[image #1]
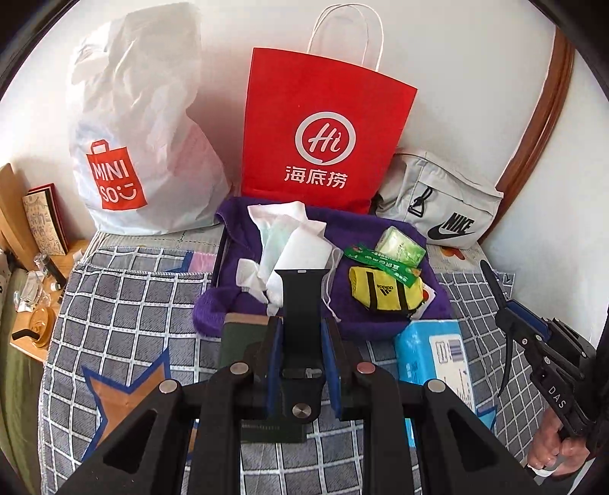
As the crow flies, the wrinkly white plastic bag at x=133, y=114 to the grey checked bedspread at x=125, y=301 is 229 millimeters.
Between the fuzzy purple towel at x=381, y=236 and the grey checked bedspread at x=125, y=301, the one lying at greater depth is the fuzzy purple towel.
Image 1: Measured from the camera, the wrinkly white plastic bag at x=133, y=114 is 155 millimeters away.
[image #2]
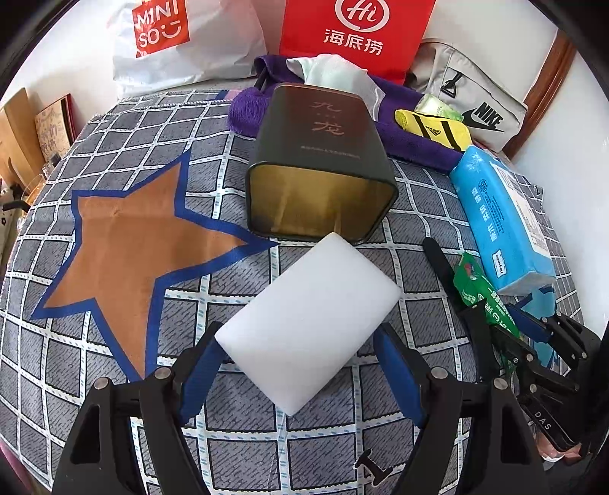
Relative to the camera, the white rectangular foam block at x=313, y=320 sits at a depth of 98 millimeters.
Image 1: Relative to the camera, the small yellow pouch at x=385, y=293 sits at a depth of 313 millimeters.
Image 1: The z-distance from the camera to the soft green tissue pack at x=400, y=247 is 358 millimeters.
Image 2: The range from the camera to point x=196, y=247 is 138 millimeters.
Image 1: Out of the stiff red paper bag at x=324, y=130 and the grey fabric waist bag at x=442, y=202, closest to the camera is the stiff red paper bag.
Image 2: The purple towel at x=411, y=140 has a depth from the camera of 196 millimeters.
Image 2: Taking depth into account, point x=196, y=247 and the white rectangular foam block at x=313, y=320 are 89 millimeters apart.
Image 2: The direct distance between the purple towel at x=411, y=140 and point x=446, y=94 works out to 269 millimeters.
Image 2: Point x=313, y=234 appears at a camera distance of 151 millimeters.
